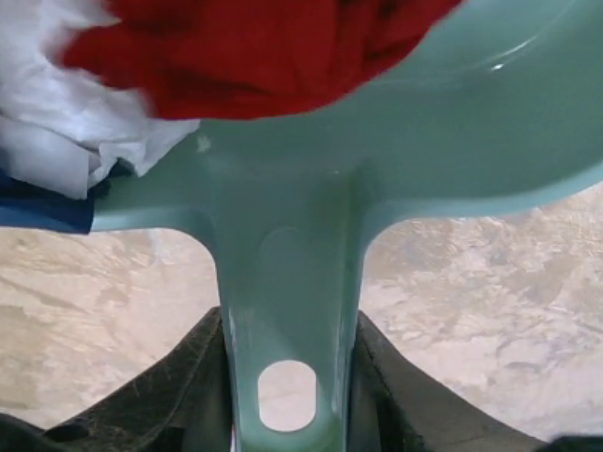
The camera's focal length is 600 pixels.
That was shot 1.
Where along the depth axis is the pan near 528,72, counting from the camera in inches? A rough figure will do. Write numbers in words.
four inches

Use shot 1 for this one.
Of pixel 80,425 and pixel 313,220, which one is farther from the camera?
pixel 313,220

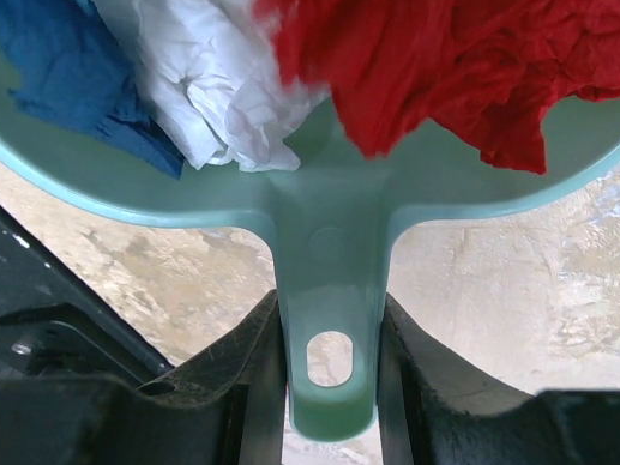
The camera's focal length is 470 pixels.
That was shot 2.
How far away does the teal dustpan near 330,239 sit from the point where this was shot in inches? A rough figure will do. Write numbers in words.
four inches

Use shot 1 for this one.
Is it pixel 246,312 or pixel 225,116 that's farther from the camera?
pixel 246,312

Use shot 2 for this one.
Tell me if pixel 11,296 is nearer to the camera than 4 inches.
no

